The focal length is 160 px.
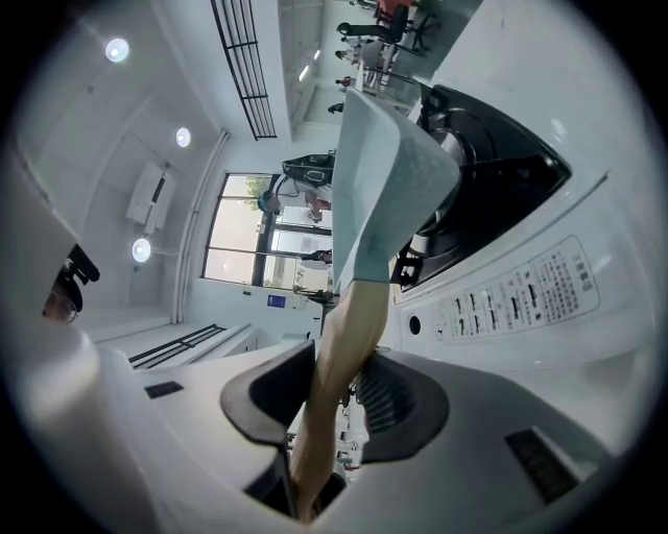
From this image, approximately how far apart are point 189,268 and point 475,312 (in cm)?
518.2

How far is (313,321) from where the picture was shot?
12.333 ft

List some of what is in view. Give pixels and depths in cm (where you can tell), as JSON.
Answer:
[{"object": "handle", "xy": [339, 366], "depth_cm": 7.7}, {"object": "pan", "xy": [386, 178]}, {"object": "black burner", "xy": [491, 178]}]

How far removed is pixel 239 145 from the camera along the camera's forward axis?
12.863ft

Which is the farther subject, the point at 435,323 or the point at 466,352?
the point at 435,323

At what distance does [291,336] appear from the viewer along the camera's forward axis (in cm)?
366.0

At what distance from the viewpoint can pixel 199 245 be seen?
3614mm

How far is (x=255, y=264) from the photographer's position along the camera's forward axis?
3909 millimetres

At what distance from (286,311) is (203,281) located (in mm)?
2460

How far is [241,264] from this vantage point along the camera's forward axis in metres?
3.870

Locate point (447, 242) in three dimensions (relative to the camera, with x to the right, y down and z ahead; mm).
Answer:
(118, -22, 144)

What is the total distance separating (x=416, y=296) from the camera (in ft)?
0.594

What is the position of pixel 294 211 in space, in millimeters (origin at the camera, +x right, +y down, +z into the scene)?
(-1120, -1449, 4196)

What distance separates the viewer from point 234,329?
3053mm

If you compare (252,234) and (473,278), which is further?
(252,234)

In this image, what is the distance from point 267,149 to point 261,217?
2.220 m

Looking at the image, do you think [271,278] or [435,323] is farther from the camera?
[271,278]

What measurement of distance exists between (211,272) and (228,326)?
1.566 m
